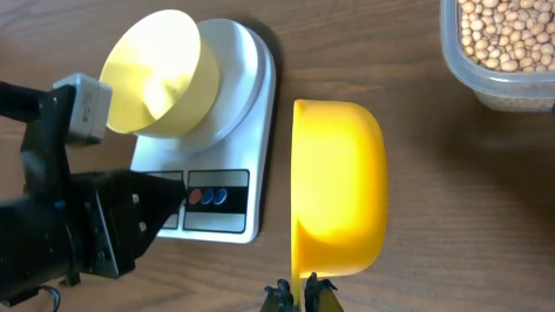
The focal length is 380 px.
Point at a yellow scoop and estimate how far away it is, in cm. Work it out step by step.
Location: (340, 178)
Edges: (339, 102), (339, 275)
Size in pixels = 275 - 102 = 173 px
True size ≈ 4.8 cm
Distance from the camera = focal length * true size / size in pixels = 380 * 4.8 / 173 = 10.5 cm
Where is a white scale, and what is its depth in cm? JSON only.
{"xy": [215, 157], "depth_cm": 34.7}
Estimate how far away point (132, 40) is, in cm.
36.0
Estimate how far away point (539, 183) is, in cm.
25.1
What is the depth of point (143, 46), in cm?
36.4
